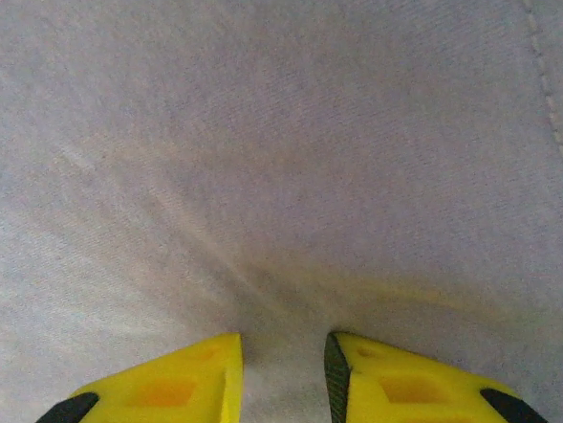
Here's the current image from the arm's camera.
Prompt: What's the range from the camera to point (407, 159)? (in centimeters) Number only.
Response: 6.9

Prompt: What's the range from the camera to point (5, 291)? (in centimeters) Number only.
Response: 10.4

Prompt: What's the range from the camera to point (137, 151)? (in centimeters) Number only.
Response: 7.8

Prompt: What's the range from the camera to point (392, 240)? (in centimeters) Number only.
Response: 7.6

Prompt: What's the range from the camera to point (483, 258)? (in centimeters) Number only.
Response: 7.5

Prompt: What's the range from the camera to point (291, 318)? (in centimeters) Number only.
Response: 9.0

